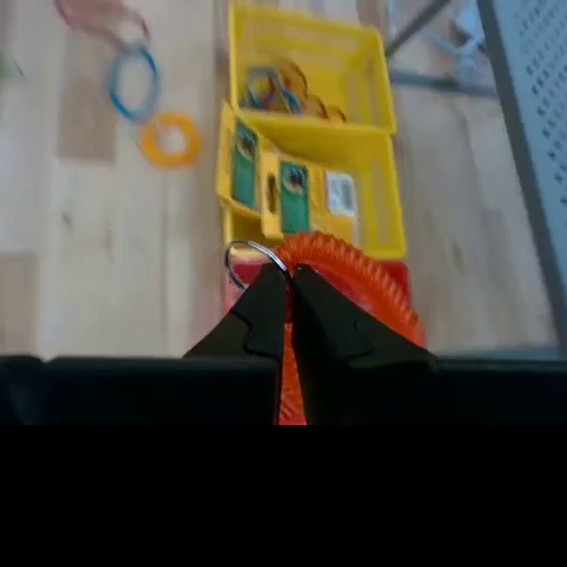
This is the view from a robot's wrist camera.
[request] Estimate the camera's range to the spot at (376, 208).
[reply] That's 353 millimeters.
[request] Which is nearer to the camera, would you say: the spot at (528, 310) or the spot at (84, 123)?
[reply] The spot at (84, 123) is closer to the camera.
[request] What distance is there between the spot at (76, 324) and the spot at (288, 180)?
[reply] The distance is about 197 millimeters.
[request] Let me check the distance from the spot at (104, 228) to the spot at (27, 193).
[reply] My estimate is 64 millimeters.
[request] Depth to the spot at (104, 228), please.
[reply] 294 millimeters, roughly.
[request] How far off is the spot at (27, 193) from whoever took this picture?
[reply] I'd estimate 279 millimeters.
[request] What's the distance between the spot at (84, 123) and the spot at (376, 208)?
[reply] It's about 264 millimeters.
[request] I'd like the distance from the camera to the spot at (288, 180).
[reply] I'd estimate 318 millimeters.
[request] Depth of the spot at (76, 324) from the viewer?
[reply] About 269 millimeters from the camera.
